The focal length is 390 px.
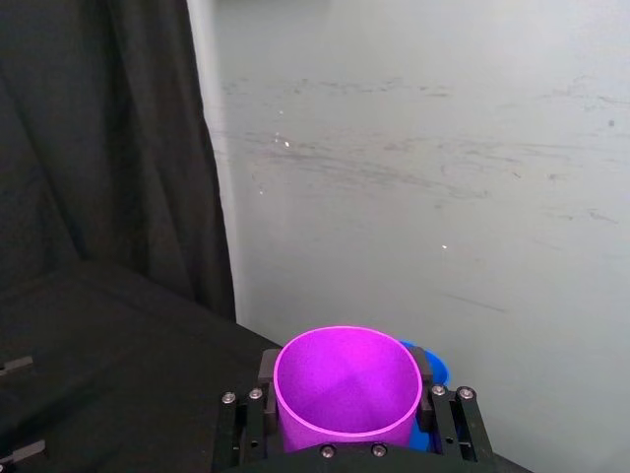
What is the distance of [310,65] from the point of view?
65.3cm

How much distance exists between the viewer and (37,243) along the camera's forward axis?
0.68 m

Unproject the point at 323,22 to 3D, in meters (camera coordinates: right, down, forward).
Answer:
(0.015, -0.339, 0.608)

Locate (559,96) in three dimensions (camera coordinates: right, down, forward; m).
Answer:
(0.297, -0.171, 0.464)

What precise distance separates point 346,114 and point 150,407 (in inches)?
20.03

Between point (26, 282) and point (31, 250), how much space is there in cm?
5.8

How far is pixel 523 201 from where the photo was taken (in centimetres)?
53.4

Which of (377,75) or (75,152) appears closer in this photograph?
(377,75)

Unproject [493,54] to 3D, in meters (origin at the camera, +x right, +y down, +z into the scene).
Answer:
(0.228, -0.232, 0.489)

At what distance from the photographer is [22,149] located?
2.043ft

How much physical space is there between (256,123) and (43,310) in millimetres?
492

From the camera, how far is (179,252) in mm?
871

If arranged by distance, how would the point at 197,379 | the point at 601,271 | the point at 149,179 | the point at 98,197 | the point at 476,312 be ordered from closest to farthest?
the point at 197,379 → the point at 601,271 → the point at 476,312 → the point at 98,197 → the point at 149,179

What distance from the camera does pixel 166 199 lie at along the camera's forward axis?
825 millimetres

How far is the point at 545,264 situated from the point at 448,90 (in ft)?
0.93

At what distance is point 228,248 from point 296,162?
0.32 metres

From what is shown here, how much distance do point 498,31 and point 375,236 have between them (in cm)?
36.2

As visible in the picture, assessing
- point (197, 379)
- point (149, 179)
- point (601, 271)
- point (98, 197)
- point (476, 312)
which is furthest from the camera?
point (149, 179)

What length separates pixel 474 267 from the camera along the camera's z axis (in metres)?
0.61

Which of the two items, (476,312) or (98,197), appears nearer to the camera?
(476,312)

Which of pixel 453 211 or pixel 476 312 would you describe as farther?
pixel 476 312

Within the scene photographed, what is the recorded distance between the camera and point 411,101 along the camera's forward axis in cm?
57.5

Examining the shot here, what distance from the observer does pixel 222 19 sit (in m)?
0.72
